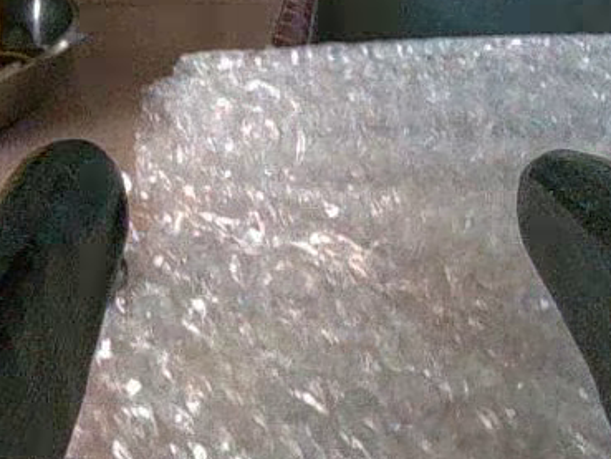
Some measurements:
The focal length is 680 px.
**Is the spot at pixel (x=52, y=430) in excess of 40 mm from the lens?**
Yes.

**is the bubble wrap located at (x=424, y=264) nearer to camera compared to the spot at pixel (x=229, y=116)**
Yes.

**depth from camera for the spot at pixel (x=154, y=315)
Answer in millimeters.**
143 mm.

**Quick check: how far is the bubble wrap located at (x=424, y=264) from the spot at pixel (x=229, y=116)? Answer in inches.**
2.8 in.

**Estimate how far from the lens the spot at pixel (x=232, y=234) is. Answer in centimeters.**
15.7 cm.

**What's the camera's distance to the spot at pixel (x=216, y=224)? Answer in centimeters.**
15.9 cm.

